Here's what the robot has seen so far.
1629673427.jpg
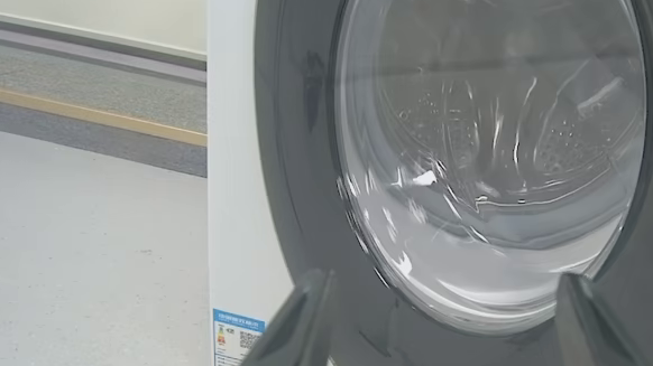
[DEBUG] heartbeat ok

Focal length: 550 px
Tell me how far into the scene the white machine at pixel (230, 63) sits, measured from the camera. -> 1.8 feet.
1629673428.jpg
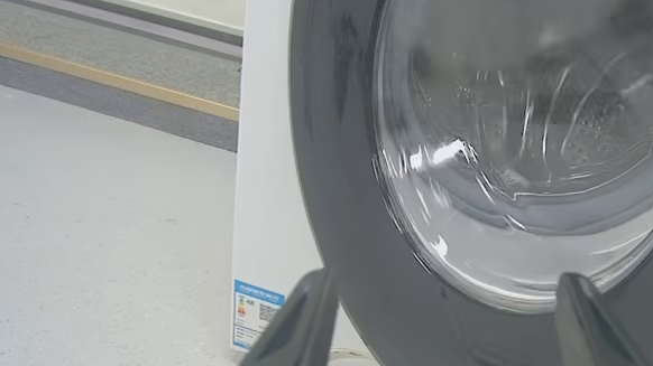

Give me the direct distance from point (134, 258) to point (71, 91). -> 2.9 feet.
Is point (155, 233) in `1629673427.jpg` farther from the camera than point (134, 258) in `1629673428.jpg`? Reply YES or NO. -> YES.
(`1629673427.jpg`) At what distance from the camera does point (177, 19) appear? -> 5.1 feet.
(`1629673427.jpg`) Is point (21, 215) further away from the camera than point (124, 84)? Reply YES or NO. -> NO.
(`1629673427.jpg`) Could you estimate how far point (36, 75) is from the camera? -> 5.5 feet.
